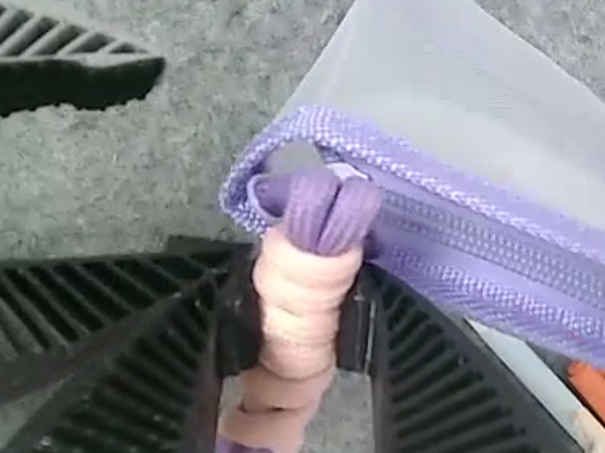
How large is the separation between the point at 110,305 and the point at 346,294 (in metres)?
0.036

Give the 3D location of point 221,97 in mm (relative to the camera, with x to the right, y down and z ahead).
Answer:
(-34, -54, 306)

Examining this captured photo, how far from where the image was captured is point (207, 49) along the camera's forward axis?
30.9 cm

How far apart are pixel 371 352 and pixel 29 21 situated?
3.16 inches

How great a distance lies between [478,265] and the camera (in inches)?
5.81

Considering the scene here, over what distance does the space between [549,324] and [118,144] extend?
20.2 cm

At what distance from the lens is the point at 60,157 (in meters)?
0.296

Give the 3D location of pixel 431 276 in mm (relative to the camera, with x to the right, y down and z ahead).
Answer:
(27, 10, 150)

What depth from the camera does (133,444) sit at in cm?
8.5

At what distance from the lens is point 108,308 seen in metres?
0.115

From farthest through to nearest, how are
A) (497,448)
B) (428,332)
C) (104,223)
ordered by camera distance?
(104,223)
(428,332)
(497,448)

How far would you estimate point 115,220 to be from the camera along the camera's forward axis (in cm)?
29.4

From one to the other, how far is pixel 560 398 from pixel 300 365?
207 millimetres

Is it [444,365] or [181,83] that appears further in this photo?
[181,83]

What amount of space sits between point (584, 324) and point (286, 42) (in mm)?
201

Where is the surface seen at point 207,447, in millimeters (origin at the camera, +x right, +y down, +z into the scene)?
(-12, 29, 99)

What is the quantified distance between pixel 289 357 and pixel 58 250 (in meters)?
0.199

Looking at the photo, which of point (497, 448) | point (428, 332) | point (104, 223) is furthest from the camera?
point (104, 223)

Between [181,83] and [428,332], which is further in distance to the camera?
[181,83]

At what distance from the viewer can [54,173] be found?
0.295m

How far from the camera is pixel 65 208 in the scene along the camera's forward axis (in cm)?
29.3

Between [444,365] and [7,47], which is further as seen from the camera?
[7,47]

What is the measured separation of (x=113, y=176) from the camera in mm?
297
